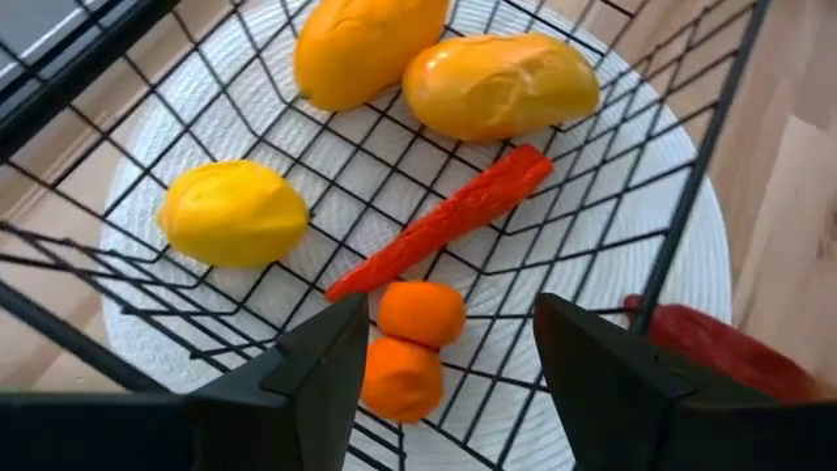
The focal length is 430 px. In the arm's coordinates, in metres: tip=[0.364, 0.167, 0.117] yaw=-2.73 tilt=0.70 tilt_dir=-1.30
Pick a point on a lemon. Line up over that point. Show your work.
Lemon: pixel (233, 211)
Spot straight below the gripper: (420, 347)
Error right in the image ≈ -0.088 m
Error up in the image ≈ 0.059 m
Image right, in the arm's axes = (cos(yaw), sin(yaw)) = (cos(-2.73), sin(-2.73)) = (-0.916, -0.400)
Image up, in the arm's axes = (-sin(yaw), cos(yaw)) = (0.400, -0.916)
Move = error right × image right + error up × image up = -0.088 × (-0.916, -0.400) + 0.059 × (0.400, -0.916) = (0.104, -0.019) m
Target = tip + move = (0.364, 0.167) + (0.104, -0.019) = (0.468, 0.148) m
Length of the move = √(0.104² + (-0.019)²) = 0.106 m
Already lined up (within 0.02 m)? 0.106 ≥ 0.02, so no
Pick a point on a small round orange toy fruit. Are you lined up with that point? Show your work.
Small round orange toy fruit: pixel (423, 305)
Spot straight below the gripper: (420, 347)
Error right in the image ≈ 0.001 m
Error up in the image ≈ 0.018 m
Image right, in the arm's axes = (cos(yaw), sin(yaw)) = (cos(-2.73), sin(-2.73)) = (-0.916, -0.400)
Image up, in the arm's axes = (-sin(yaw), cos(yaw)) = (0.400, -0.916)
Move = error right × image right + error up × image up = 0.001 × (-0.916, -0.400) + 0.018 × (0.400, -0.916) = (0.006, -0.017) m
Target = tip + move = (0.364, 0.167) + (0.006, -0.017) = (0.370, 0.150) m
Length of the move = √(0.006² + (-0.017)²) = 0.018 m
Lined up (within 0.02 m)? 0.018 < 0.02, so yes
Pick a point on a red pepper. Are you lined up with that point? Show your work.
Red pepper: pixel (501, 187)
Spot straight below the gripper: (420, 347)
Error right in the image ≈ 0.044 m
Error up in the image ≈ 0.084 m
Image right, in the arm's axes = (cos(yaw), sin(yaw)) = (cos(-2.73), sin(-2.73)) = (-0.916, -0.400)
Image up, in the arm's axes = (-sin(yaw), cos(yaw)) = (0.400, -0.916)
Move = error right × image right + error up × image up = 0.044 × (-0.916, -0.400) + 0.084 × (0.400, -0.916) = (-0.007, -0.095) m
Target = tip + move = (0.364, 0.167) + (-0.007, -0.095) = (0.357, 0.072) m
Length of the move = √((-0.007)² + (-0.095)²) = 0.095 m
Lined up (within 0.02 m)? 0.095 ≥ 0.02, so no
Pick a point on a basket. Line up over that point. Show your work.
Basket: pixel (211, 106)
Spot straight below the gripper: (420, 347)
Error right in the image ≈ -0.120 m
Error up in the image ≈ 0.137 m
Image right, in the arm's axes = (cos(yaw), sin(yaw)) = (cos(-2.73), sin(-2.73)) = (-0.916, -0.400)
Image up, in the arm's axes = (-sin(yaw), cos(yaw)) = (0.400, -0.916)
Move = error right × image right + error up × image up = -0.120 × (-0.916, -0.400) + 0.137 × (0.400, -0.916) = (0.165, -0.077) m
Target = tip + move = (0.364, 0.167) + (0.165, -0.077) = (0.529, 0.090) m
Length of the move = √(0.165² + (-0.077)²) = 0.182 m
Already lined up (within 0.02 m)? 0.182 ≥ 0.02, so no
